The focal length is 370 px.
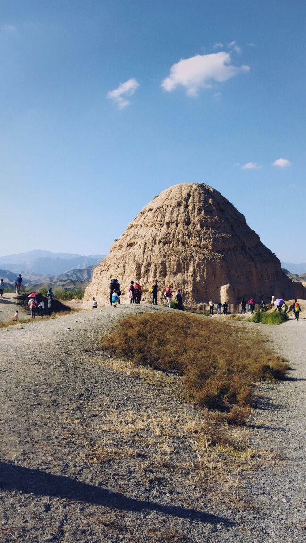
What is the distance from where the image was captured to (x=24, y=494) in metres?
3.84

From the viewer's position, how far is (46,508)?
3711 mm

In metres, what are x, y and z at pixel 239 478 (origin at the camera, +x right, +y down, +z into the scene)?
(1.14, 2.74, 4.85)

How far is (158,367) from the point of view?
31.6 feet

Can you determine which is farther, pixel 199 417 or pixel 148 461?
pixel 199 417

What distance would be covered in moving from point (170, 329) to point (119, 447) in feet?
25.9

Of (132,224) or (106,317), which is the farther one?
(132,224)

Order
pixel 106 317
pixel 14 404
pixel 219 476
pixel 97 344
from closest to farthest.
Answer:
pixel 219 476 → pixel 14 404 → pixel 97 344 → pixel 106 317

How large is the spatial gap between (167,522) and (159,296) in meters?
27.4

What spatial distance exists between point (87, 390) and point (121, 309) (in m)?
8.56

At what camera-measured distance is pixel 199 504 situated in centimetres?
415

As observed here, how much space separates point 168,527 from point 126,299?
28361 mm

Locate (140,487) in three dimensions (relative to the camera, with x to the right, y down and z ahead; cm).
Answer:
(-14, 257, 434)

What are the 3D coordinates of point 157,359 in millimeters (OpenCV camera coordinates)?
(123, 2420, 10008)

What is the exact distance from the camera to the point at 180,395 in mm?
7918

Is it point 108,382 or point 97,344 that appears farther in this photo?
point 97,344

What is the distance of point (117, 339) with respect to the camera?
412 inches

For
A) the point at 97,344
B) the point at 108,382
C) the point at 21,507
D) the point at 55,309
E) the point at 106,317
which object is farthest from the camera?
the point at 55,309

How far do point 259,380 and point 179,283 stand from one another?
2187 cm

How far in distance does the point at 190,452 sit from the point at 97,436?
4.60ft

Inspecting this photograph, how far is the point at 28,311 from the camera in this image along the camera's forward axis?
1179 inches

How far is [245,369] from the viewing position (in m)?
10.7

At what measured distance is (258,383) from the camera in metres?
9.93
